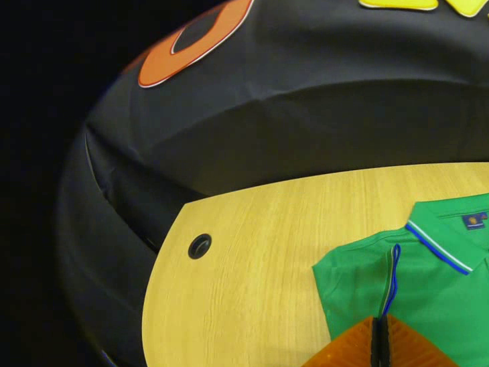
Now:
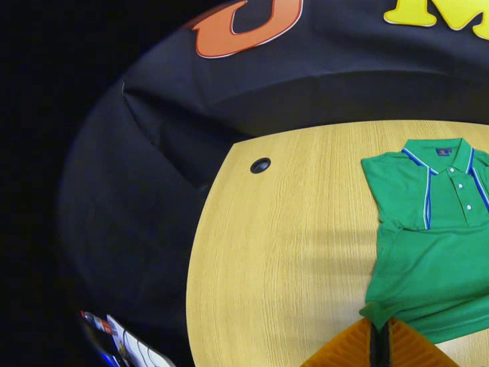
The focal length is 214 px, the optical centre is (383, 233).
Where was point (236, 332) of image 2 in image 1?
out of view
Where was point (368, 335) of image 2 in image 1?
on the gripper
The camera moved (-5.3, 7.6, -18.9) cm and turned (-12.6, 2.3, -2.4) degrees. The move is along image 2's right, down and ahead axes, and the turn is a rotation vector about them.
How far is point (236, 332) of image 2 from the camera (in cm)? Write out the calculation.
Match in image 1: out of view, so can't triangulate
Depth by eye ≈ 26.4 cm
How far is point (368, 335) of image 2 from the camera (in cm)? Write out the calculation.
Match in image 1: it moves with the camera, so can't triangulate
Depth by eye ≈ 11.7 cm
